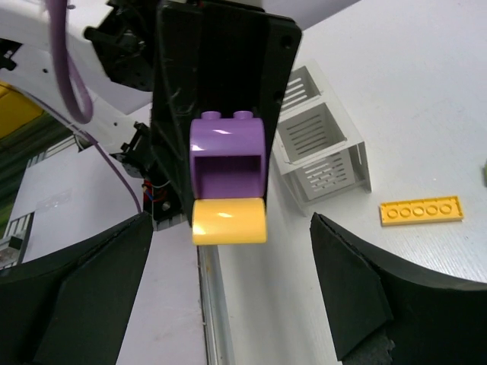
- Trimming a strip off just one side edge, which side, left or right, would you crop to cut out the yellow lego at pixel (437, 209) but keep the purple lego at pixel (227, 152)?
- right
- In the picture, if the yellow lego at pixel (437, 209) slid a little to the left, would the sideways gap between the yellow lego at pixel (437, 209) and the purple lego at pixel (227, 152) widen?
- no
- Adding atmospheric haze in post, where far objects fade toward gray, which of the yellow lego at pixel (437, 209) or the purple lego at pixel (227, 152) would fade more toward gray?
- the yellow lego
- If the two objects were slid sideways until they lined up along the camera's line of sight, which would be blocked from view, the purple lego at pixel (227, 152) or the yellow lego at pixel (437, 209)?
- the yellow lego
